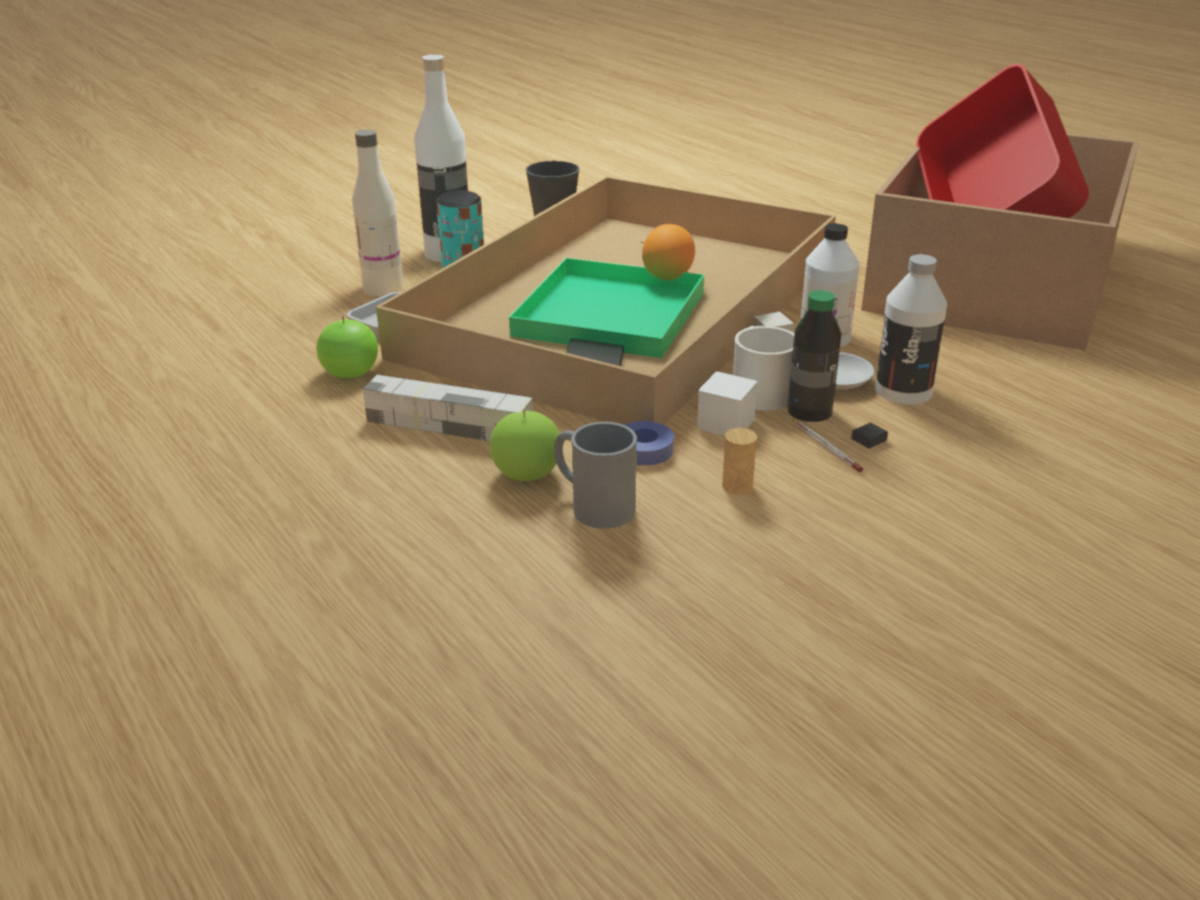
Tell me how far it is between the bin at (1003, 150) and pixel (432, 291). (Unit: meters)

0.85 m

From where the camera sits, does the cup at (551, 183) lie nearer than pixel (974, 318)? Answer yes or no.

No

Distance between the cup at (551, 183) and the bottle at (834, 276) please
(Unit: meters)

0.56 m

